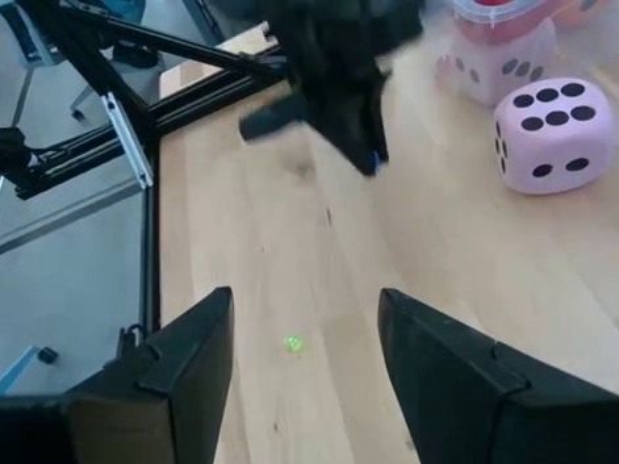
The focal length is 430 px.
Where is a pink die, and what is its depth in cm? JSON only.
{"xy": [555, 125], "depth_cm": 36.2}
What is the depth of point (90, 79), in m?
0.62
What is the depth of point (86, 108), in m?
2.54
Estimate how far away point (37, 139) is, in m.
2.67
